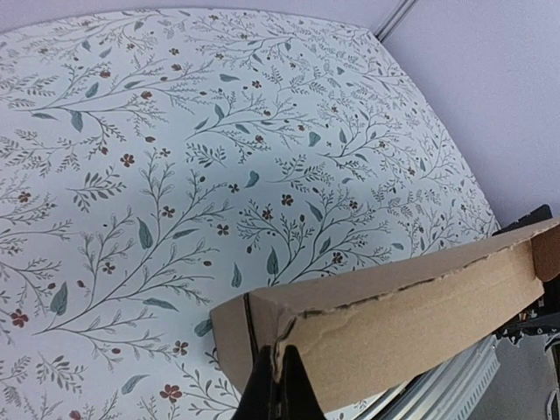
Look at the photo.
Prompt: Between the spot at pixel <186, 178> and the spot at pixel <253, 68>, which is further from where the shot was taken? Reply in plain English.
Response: That's the spot at pixel <253, 68>.

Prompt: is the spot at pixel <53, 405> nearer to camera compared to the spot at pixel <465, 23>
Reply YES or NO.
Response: YES

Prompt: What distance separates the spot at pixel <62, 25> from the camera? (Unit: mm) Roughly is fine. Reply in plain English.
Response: I'd say 343 mm.

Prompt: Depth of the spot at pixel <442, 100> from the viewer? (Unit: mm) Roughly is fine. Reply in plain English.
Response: Looks like 695 mm.

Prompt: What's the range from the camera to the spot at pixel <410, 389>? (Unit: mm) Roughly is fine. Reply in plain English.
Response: It's about 324 mm away.

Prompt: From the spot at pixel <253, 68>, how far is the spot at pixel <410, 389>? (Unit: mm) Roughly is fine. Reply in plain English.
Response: I get 541 mm.

